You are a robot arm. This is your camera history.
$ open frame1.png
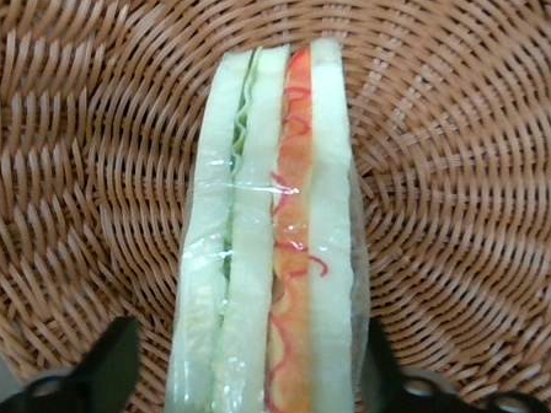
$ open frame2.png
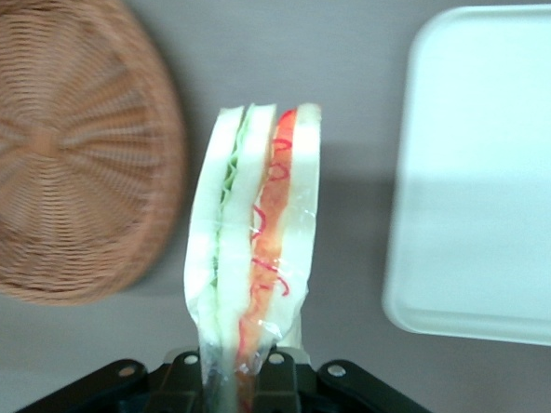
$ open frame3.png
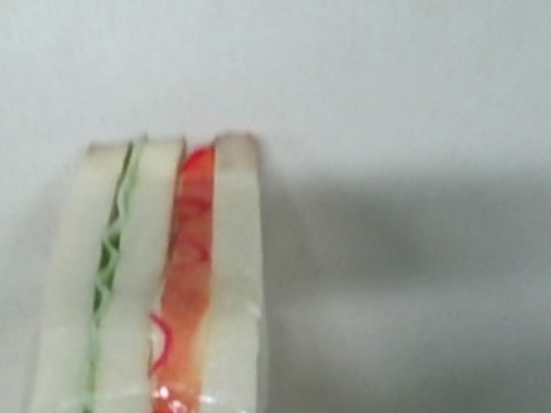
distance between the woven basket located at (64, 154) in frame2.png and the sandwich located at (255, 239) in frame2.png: 0.284 metres
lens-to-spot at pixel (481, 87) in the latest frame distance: 0.197 metres
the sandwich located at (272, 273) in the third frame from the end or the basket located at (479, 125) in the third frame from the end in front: the sandwich
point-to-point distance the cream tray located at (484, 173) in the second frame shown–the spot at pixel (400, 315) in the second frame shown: 0.142 metres
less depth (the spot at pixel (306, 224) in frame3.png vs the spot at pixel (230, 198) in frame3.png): the spot at pixel (230, 198) in frame3.png
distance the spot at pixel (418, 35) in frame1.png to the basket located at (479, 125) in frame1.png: 0.045 metres
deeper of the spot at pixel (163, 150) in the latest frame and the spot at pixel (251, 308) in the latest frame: the spot at pixel (163, 150) in the latest frame
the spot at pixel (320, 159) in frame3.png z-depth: 0.198 metres
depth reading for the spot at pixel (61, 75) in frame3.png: 0.193 metres
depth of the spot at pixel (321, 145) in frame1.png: 0.149 metres
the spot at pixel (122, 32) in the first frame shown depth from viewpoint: 0.197 metres
